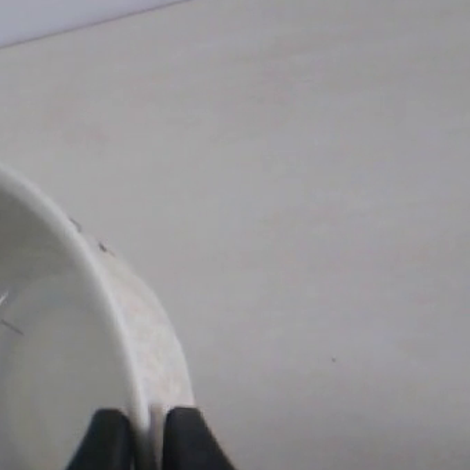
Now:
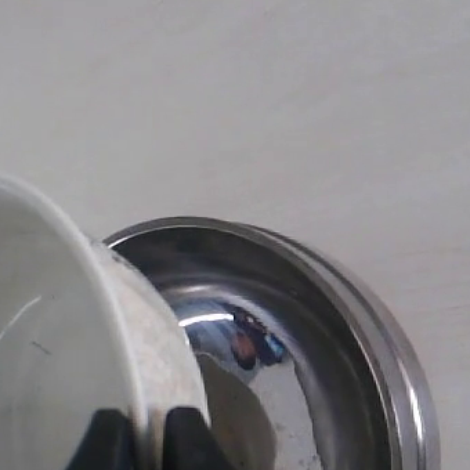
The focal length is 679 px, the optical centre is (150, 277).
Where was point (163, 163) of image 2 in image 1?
out of view
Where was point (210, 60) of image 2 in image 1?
out of view
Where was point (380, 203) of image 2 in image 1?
out of view
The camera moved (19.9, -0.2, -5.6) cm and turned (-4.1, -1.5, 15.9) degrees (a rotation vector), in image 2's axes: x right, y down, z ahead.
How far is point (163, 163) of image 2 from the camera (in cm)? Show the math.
In image 1: out of view, so can't triangulate
Depth ≈ 32.0 cm
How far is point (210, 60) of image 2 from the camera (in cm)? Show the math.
In image 1: out of view, so can't triangulate
Depth ≈ 31.0 cm
